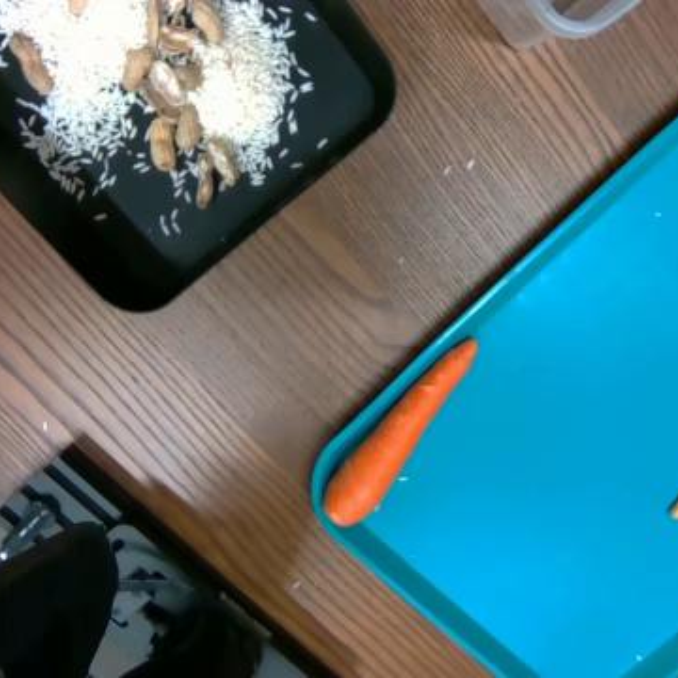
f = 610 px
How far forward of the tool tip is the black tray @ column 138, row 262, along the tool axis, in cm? 25.6 centimetres
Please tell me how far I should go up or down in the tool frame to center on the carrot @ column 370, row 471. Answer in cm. Down 15.5 centimetres
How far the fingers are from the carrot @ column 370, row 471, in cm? 26.8 centimetres
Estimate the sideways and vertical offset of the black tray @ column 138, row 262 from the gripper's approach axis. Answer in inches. Left 5.9 inches, down 1.5 inches
